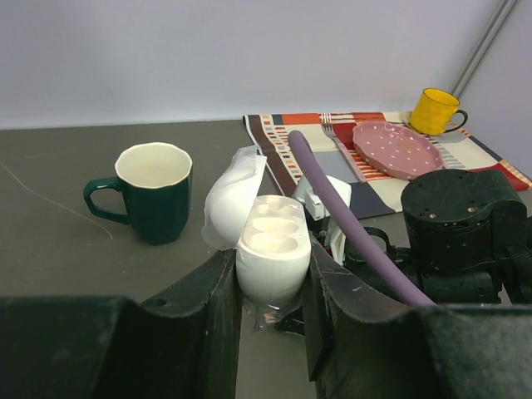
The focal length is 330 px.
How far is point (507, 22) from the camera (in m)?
0.796
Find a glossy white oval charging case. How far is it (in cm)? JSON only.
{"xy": [273, 237], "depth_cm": 10.6}
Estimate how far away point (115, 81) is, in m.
0.582
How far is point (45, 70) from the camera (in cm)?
53.0
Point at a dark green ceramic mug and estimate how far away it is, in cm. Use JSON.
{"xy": [154, 195], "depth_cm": 34.7}
